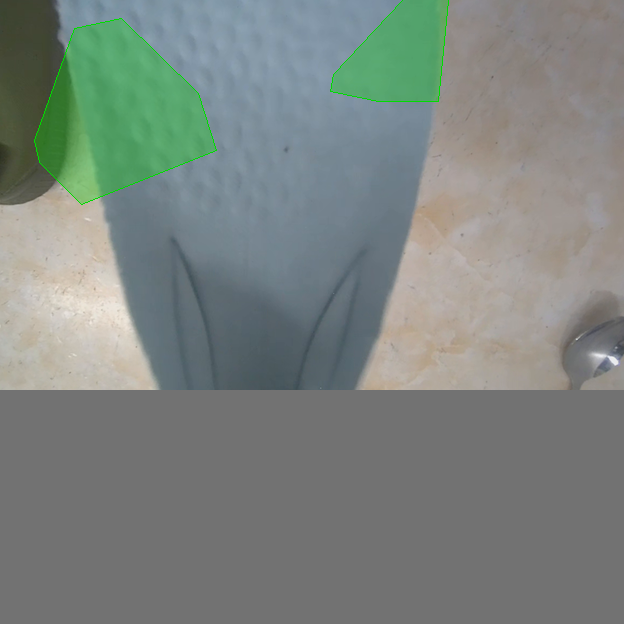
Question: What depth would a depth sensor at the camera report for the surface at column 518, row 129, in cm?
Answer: 27.2 cm

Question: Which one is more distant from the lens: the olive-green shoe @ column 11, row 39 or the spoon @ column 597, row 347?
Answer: The spoon

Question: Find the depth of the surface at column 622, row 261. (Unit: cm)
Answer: 28.6 cm

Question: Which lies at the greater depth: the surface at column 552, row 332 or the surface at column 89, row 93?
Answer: The surface at column 552, row 332

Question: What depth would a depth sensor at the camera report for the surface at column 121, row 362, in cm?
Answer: 25.7 cm

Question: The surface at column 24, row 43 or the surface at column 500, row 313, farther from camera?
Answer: The surface at column 500, row 313

